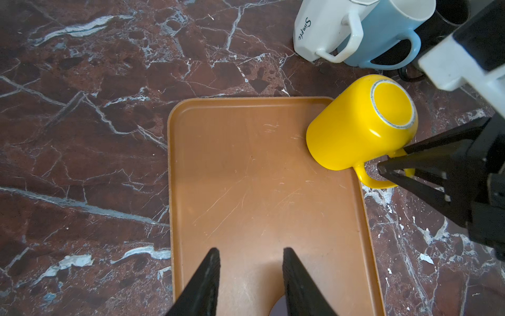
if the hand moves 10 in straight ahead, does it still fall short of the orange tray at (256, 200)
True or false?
false

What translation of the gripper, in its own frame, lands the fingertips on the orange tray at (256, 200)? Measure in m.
It's 0.010 m right, 0.071 m down and 0.132 m forward in the gripper's frame.

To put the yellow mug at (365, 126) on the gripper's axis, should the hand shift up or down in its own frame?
In the gripper's frame, pointing straight at the yellow mug at (365, 126) requires the gripper to move up.

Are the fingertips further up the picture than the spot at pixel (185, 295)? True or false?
True.

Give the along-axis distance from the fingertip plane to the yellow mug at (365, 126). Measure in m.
That'd be 0.105 m.

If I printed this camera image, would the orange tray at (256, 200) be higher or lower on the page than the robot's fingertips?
The orange tray at (256, 200) is higher in the camera image.

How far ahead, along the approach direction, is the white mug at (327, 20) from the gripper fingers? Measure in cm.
20.7 cm or so.

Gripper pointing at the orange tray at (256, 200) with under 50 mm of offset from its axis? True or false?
false

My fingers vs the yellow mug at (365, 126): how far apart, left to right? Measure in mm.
114 mm right or so.

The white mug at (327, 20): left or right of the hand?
Right, judging by the image.

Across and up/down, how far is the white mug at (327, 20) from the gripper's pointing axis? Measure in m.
In the gripper's own frame, pointing the fingers straight at the white mug at (327, 20) calls for a shift of 0.098 m right and 0.132 m up.

